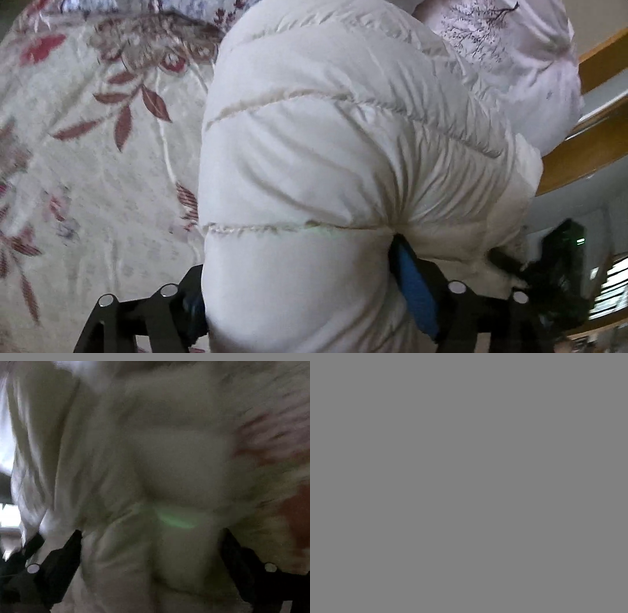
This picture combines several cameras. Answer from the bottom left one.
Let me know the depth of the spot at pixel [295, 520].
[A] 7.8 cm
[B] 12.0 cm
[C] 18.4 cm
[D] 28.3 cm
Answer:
A
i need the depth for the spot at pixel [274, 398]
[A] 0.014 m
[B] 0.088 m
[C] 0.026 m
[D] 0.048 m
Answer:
B
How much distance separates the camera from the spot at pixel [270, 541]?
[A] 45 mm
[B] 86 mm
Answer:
B
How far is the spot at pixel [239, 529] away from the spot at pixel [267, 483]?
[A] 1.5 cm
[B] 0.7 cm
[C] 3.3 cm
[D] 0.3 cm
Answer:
C
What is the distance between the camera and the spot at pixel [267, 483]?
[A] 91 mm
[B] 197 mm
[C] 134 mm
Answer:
A
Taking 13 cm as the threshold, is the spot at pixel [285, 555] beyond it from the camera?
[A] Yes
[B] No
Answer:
B
